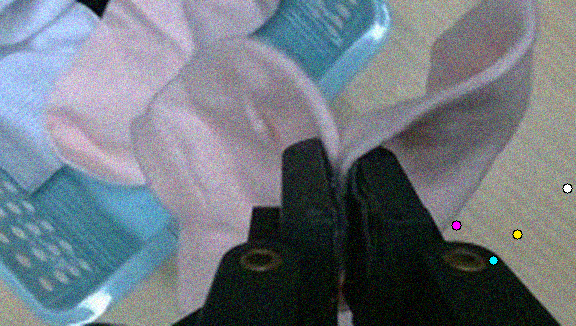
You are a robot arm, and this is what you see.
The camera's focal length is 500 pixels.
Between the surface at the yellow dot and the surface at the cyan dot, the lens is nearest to the surface at the cyan dot.
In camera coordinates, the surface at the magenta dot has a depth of 31cm.
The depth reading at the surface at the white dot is 32cm.
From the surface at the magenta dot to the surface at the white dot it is 8cm.
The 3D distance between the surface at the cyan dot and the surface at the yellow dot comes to 27cm.
